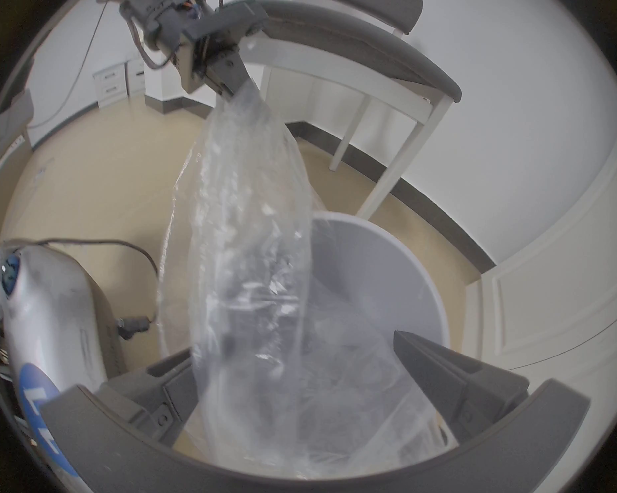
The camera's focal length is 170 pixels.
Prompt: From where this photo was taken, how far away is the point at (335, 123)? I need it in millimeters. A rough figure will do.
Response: 693 millimetres.

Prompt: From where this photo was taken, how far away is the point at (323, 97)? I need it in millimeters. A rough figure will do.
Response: 636 millimetres.

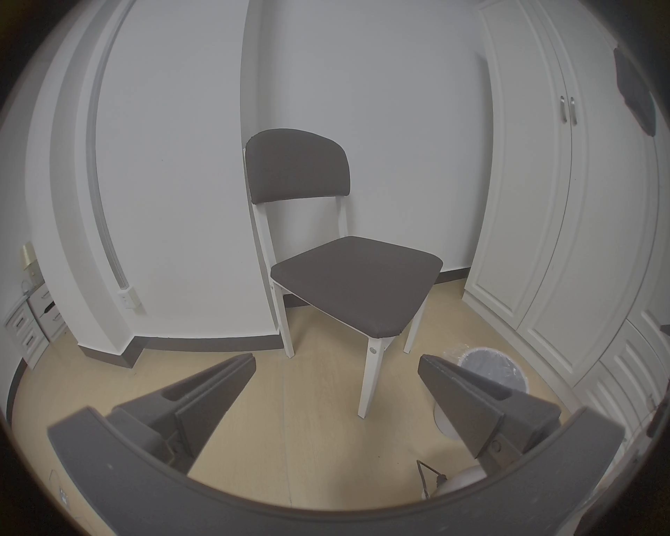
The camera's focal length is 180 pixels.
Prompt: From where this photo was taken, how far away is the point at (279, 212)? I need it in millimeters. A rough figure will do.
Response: 763 millimetres.

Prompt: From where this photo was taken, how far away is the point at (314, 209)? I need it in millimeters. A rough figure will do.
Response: 790 millimetres.

